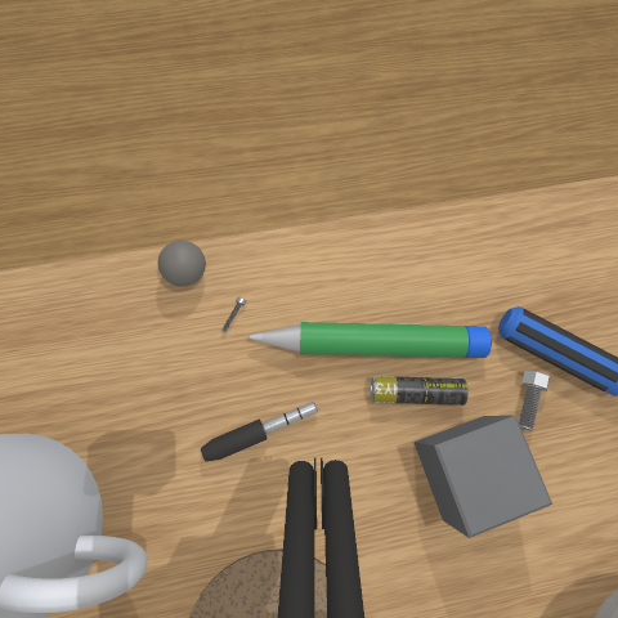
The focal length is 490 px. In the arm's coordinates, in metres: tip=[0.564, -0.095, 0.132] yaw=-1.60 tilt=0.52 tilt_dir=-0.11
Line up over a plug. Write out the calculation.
Plug: at (252, 433)
Where the gripper would land: (310, 457)
Offset right in the picture ≈ -0.029 m
Offset up in the picture ≈ 0.013 m
Picture right, in the arm's axes = (cos(yaw), sin(yaw)) = (cos(-1.60), sin(-1.60)) = (-0.029, -1.000)
Picture up, in the arm's axes = (-sin(yaw), cos(yaw)) = (1.000, -0.029)
Move = offset right × picture right + offset up × picture up = -0.029 × (-0.029, -1.000) + 0.013 × (1.000, -0.029) = (0.014, 0.029) m
New position = tip + move = (0.564, -0.095) + (0.014, 0.029) = (0.578, -0.066) m
Length of the move = √(0.014² + 0.029²) = 0.032 m
Lined up to begin with (within 0.02 m)? 0.032 ≥ 0.02, so no
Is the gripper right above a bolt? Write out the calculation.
Bolt: at (234, 312)
Where the gripper would land: (310, 457)
Offset right in the picture ≈ -0.041 m
Offset up in the picture ≈ 0.079 m
Picture right, in the arm's axes = (cos(yaw), sin(yaw)) = (cos(-1.60), sin(-1.60)) = (-0.029, -1.000)
Picture up, in the arm's axes = (-sin(yaw), cos(yaw)) = (1.000, -0.029)
Move = offset right × picture right + offset up × picture up = -0.041 × (-0.029, -1.000) + 0.079 × (1.000, -0.029) = (0.080, 0.039) m
New position = tip + move = (0.564, -0.095) + (0.080, 0.039) = (0.644, -0.056) m
Length of the move = √(0.080² + 0.039²) = 0.089 m
Lined up (within 0.02 m)? 0.089 ≥ 0.02, so no
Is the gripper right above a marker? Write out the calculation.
Marker: at (381, 340)
Where the gripper would land: (310, 457)
Offset right in the picture ≈ 0.037 m
Offset up in the picture ≈ 0.060 m
Picture right, in the arm's axes = (cos(yaw), sin(yaw)) = (cos(-1.60), sin(-1.60)) = (-0.029, -1.000)
Picture up, in the arm's axes = (-sin(yaw), cos(yaw)) = (1.000, -0.029)
Move = offset right × picture right + offset up × picture up = 0.037 × (-0.029, -1.000) + 0.060 × (1.000, -0.029) = (0.059, -0.039) m
New position = tip + move = (0.564, -0.095) + (0.059, -0.039) = (0.623, -0.134) m
Length of the move = √(0.059² + (-0.039)²) = 0.071 m
Lined up (within 0.02 m)? 0.071 ≥ 0.02, so no
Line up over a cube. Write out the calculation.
Cube: at (482, 474)
Where the gripper would land: (310, 457)
Offset right in the picture ≈ 0.076 m
Offset up in the picture ≈ -0.006 m
Picture right, in the arm's axes = (cos(yaw), sin(yaw)) = (cos(-1.60), sin(-1.60)) = (-0.029, -1.000)
Picture up, in the arm's axes = (-sin(yaw), cos(yaw)) = (1.000, -0.029)
Move = offset right × picture right + offset up × picture up = 0.076 × (-0.029, -1.000) + (-0.006) × (1.000, -0.029) = (-0.008, -0.076) m
New position = tip + move = (0.564, -0.095) + (-0.008, -0.076) = (0.556, -0.171) m
Length of the move = √((-0.008)² + (-0.076)²) = 0.076 m
Lined up to begin with (within 0.02 m)? 0.076 ≥ 0.02, so no
